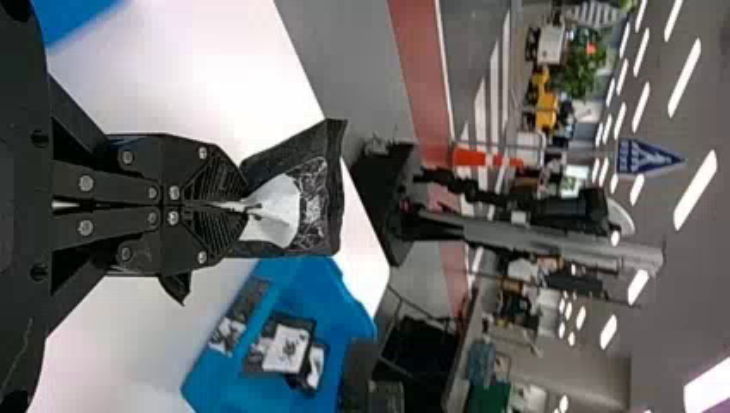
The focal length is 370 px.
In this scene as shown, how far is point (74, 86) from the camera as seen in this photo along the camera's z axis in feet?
0.906

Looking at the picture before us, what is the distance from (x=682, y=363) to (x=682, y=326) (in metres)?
0.417

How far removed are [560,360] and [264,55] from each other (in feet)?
23.816

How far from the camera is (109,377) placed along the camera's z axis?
332 millimetres

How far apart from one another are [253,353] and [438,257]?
400.6 centimetres

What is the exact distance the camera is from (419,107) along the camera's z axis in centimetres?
299.1

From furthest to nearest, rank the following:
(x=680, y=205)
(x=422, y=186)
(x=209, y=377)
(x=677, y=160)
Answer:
1. (x=680, y=205)
2. (x=677, y=160)
3. (x=422, y=186)
4. (x=209, y=377)

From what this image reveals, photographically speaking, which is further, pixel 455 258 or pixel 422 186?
pixel 455 258

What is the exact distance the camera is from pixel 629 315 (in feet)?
19.241

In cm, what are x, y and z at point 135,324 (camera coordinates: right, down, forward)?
(-21.6, 11.2, 34.6)

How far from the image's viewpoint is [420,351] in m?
2.680

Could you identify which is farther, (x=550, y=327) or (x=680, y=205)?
(x=550, y=327)

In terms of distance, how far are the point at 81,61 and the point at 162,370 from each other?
0.972 ft

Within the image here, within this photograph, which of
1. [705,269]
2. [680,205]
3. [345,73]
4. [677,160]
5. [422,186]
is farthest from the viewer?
[680,205]

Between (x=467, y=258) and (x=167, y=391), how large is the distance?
229.48 inches

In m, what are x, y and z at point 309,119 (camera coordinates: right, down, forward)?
(-0.081, -0.123, 0.534)

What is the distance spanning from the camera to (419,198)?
2.226 m

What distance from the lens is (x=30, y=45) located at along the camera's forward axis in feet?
0.311

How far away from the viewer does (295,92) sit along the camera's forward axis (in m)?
0.498

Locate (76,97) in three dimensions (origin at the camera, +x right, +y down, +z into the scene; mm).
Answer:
(-217, -81, 278)

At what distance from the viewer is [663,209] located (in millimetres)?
5382

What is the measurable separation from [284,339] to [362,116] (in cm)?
184.1
